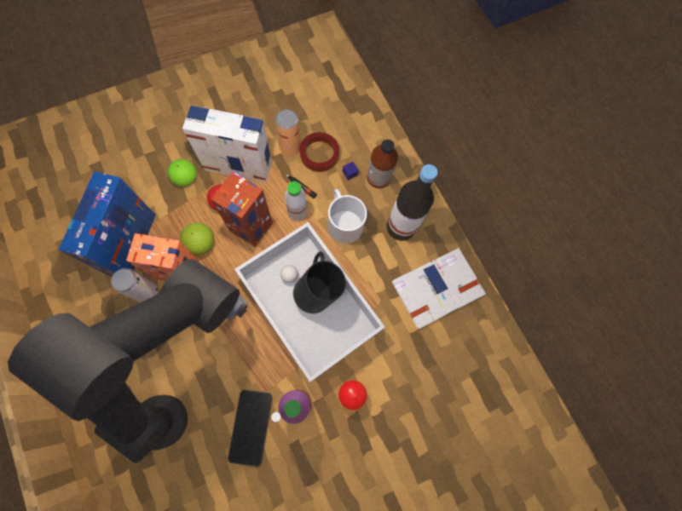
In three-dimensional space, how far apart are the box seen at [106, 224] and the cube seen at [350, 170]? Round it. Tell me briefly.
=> Around 57 cm, point to point.
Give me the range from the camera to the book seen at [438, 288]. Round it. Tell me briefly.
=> I'd estimate 106 cm.
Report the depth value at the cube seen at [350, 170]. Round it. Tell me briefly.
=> Somewhere near 112 cm.
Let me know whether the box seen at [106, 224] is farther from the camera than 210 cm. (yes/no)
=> No
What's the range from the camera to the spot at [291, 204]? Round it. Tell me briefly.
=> That's 101 cm.
